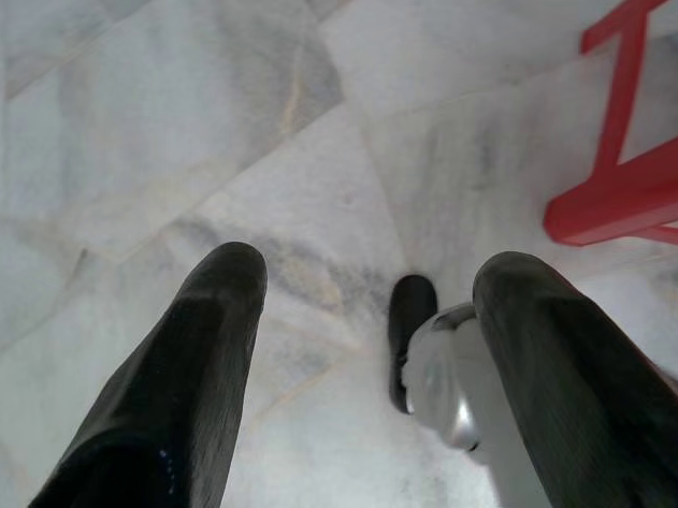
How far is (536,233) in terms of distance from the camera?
25.33 inches

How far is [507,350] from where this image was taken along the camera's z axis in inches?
3.38

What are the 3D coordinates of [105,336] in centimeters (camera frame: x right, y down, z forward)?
(-36.4, 13.0, 68.0)

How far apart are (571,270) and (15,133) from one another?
901 mm

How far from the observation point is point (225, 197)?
2.227ft

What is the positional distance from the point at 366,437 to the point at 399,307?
7.77 inches

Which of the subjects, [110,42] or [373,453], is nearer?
[373,453]

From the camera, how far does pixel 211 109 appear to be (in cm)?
68.9

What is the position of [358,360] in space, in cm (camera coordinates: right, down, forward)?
(2.8, 15.8, 64.7)

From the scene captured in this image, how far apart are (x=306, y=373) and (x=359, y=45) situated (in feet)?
1.672

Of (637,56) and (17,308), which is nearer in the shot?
(637,56)

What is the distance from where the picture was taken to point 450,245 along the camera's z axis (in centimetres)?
65.0

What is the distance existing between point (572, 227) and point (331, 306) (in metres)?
0.351

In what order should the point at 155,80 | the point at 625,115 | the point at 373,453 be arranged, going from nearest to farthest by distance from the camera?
the point at 625,115 < the point at 373,453 < the point at 155,80

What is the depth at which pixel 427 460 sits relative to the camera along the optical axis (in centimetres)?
63.3

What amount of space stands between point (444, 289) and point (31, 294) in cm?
64.6

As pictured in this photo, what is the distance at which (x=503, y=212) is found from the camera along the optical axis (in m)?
0.648

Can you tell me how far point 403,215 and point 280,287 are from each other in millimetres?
214

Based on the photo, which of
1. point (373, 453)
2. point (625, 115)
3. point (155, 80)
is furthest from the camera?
point (155, 80)

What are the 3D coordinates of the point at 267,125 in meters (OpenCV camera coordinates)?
(-0.112, -0.200, 0.681)

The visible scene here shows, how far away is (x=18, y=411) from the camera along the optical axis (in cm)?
68.4

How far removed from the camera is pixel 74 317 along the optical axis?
686mm
